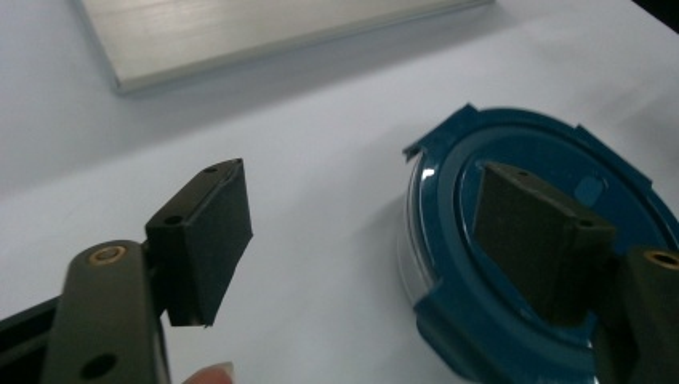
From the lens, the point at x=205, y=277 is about 7.8 centimetres away.
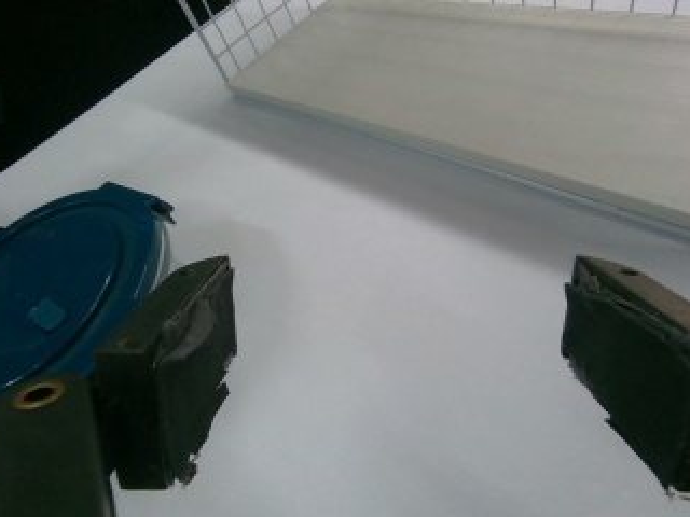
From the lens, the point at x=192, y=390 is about 7.9 centimetres away.
